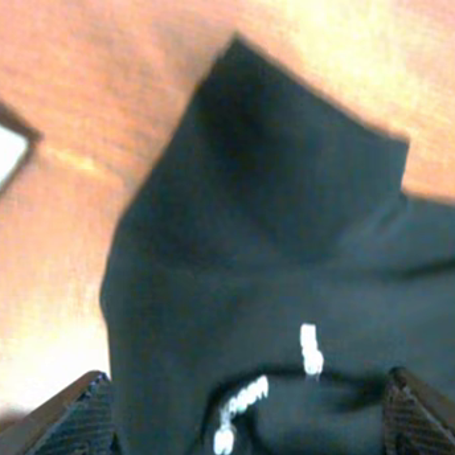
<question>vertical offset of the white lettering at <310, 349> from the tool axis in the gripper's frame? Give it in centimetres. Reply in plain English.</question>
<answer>For the arm to point straight at the white lettering at <310, 349>, its up/down shift in the tool frame is 10.2 centimetres down.</answer>
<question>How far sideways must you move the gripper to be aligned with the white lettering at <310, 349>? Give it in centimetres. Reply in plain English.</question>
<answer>Centering the tool tip on the white lettering at <310, 349> calls for a sideways translation of 4.3 centimetres to the right.</answer>
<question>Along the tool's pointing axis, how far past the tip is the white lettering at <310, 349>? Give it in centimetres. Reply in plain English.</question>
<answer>The forward offset of the white lettering at <310, 349> from the gripper's fingertips along the gripper's axis is 13.3 centimetres.</answer>
